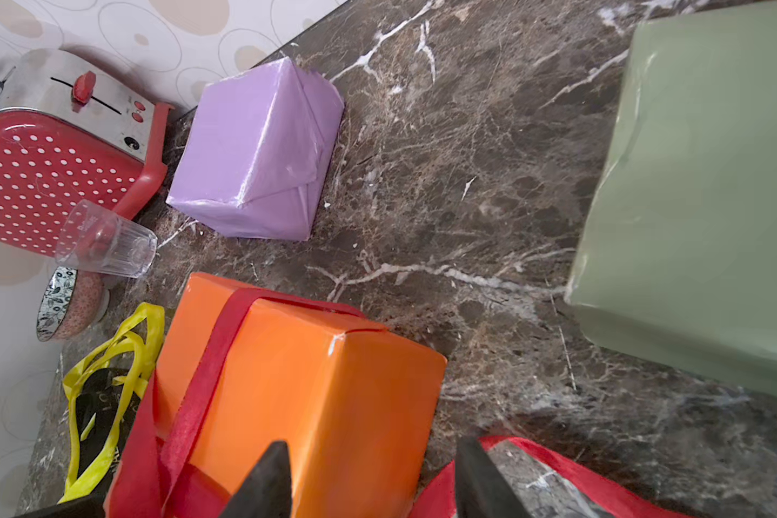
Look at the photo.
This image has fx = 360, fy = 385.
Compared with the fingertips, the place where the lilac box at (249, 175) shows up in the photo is higher.
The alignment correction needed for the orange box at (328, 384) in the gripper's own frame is 18 millimetres to the left and 23 millimetres down.
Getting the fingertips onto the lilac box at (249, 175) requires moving 98 millimetres to the left, 9 millimetres up and 218 millimetres forward.
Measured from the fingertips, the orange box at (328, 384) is 55 millimetres away.
